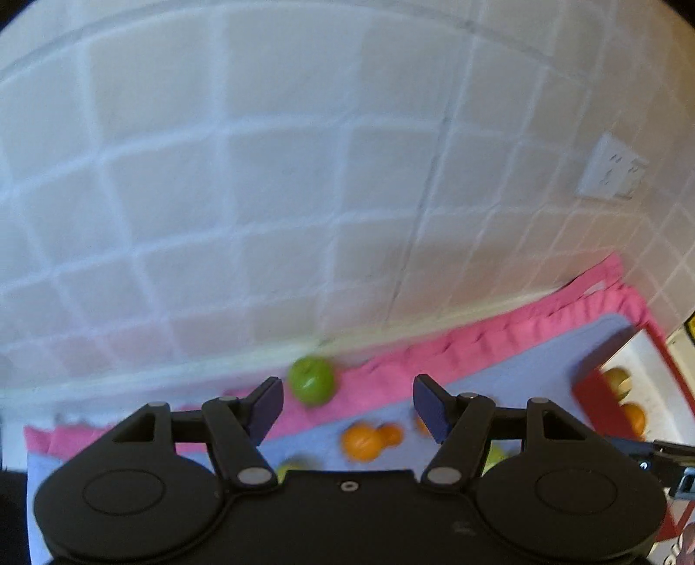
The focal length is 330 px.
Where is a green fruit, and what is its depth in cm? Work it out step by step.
Location: (312, 375)
Opposite edges: (305, 356), (319, 405)
Span in pixels = √((319 − 305)² + (405 − 356)²) = 51 px
Physical span ≈ 4.9 cm
Distance = focal length × physical span ÷ span in pixels = 330 × 4.9 ÷ 51 = 31.7 cm
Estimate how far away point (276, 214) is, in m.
0.207
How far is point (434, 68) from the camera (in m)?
0.155
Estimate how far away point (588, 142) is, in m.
0.231
